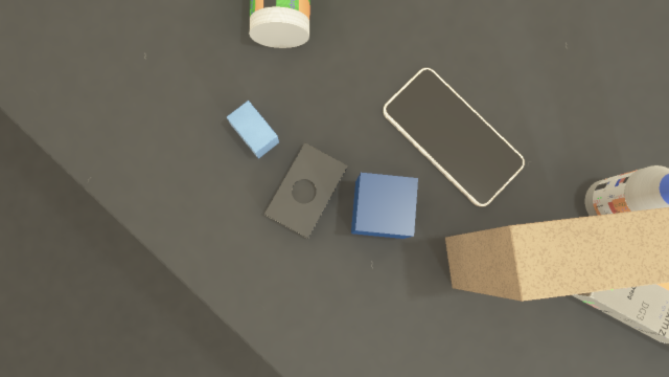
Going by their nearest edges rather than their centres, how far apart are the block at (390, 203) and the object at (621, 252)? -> 1.7 in
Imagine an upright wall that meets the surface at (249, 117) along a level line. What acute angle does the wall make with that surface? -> 90°
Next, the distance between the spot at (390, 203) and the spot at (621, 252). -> 7.5 in
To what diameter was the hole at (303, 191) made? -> 1.0 in
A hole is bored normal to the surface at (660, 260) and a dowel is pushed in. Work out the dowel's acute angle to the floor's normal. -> 0°
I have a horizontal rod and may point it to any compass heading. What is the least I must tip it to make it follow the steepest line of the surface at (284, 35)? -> 90°
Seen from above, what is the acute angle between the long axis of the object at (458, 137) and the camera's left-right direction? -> 45°
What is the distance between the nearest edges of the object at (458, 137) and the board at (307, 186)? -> 2.6 in
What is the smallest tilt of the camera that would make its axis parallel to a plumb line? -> 9°
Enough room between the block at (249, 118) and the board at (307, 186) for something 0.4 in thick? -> yes
